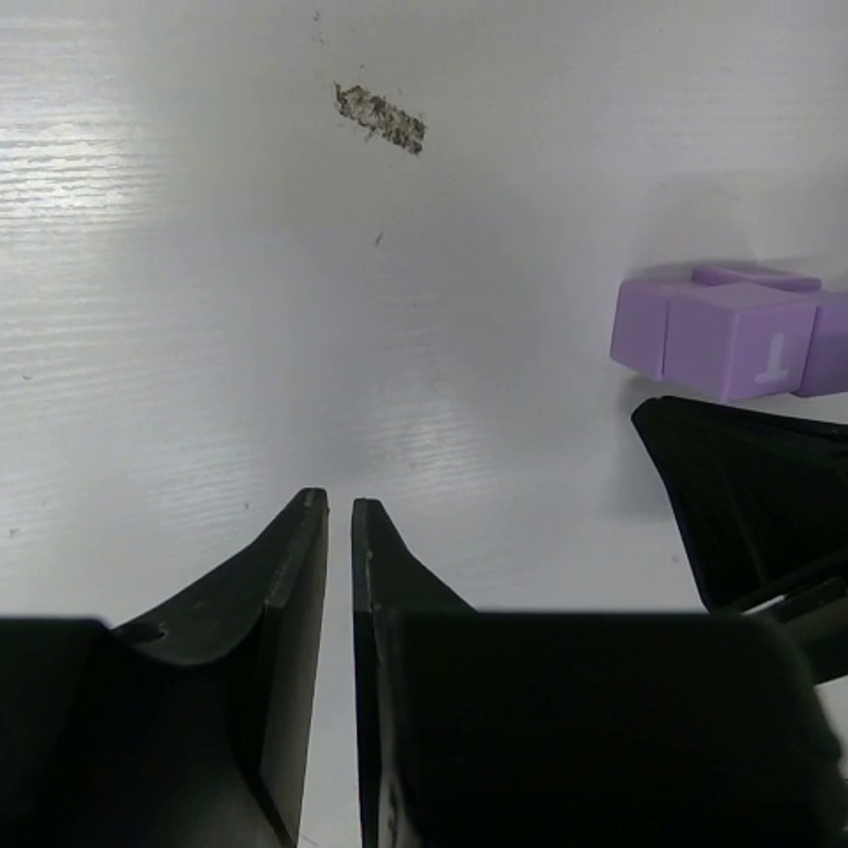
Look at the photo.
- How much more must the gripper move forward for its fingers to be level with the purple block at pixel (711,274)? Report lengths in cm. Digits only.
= 12.2
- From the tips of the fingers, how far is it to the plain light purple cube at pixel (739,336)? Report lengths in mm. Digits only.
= 136
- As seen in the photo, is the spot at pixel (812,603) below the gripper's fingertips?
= yes
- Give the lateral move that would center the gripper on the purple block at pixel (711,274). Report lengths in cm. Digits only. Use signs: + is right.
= 13.1
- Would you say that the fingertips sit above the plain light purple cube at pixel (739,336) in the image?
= no
